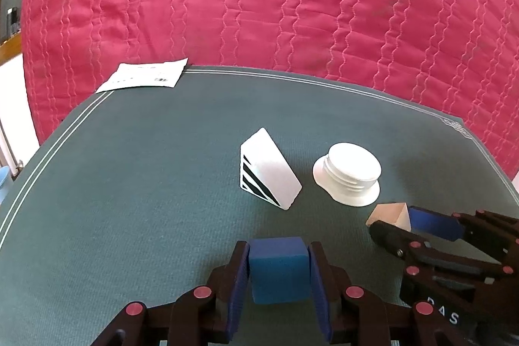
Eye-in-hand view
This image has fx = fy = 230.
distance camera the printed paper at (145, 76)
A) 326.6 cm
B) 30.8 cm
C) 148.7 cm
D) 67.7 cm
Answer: B) 30.8 cm
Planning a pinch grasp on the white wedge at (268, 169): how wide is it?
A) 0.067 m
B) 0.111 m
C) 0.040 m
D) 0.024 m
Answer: C) 0.040 m
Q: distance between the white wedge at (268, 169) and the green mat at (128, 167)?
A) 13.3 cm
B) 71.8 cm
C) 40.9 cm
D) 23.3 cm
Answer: A) 13.3 cm
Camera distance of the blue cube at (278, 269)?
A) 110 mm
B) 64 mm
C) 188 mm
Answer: A) 110 mm
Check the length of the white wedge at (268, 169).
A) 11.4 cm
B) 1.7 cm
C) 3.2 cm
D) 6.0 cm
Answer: D) 6.0 cm
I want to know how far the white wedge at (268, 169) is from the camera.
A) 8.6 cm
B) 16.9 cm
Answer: B) 16.9 cm
